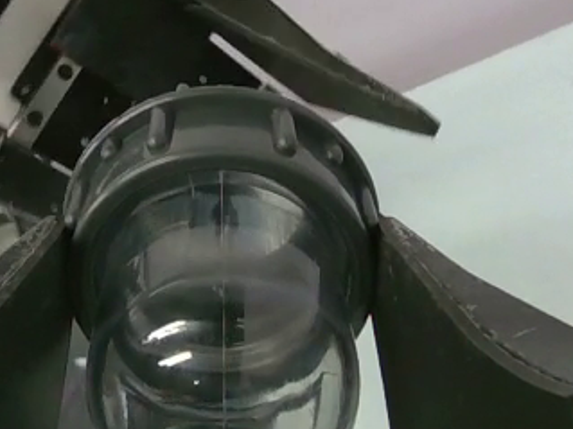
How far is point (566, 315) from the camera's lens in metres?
0.500

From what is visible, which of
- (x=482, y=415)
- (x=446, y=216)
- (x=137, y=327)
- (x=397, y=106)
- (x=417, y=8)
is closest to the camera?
(x=482, y=415)

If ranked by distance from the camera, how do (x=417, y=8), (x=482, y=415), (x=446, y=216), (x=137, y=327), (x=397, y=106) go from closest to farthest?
(x=482, y=415) → (x=137, y=327) → (x=397, y=106) → (x=446, y=216) → (x=417, y=8)

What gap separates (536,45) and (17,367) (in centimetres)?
73.9

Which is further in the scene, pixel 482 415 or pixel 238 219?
pixel 238 219

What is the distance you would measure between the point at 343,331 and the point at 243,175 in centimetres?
3.4

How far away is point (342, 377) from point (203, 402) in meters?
0.027

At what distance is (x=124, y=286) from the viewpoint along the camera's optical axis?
12.7 cm

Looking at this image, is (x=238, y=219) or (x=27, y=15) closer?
(x=238, y=219)

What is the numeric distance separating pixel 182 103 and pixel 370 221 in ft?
0.146

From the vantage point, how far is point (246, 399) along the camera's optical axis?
123 mm

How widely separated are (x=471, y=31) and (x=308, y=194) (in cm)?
73.1

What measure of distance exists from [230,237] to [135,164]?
23mm

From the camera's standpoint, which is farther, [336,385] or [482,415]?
[336,385]

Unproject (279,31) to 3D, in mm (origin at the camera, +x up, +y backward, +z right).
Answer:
(64, -243, -3)

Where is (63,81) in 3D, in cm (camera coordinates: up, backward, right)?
(4.8, -24.8, -8.1)

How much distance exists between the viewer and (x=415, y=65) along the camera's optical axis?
2.710 ft

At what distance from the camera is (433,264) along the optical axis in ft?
0.381

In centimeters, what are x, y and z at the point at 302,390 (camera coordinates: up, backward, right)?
(-3.1, -12.8, 0.3)

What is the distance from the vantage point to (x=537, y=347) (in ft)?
0.277

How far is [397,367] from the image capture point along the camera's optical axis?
127 millimetres

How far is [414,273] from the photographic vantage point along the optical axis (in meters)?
0.115

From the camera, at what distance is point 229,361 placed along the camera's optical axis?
0.122m
